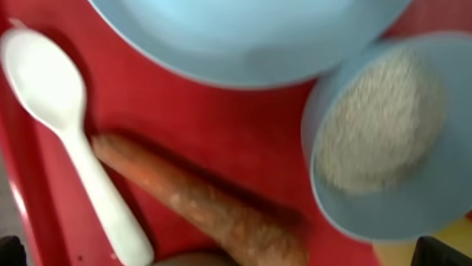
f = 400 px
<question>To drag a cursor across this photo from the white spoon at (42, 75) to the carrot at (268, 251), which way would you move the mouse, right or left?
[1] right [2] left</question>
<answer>1</answer>
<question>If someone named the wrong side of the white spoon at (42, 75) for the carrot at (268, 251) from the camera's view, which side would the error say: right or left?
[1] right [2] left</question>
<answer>2</answer>
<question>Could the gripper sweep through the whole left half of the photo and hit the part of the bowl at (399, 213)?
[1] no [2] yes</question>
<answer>1</answer>
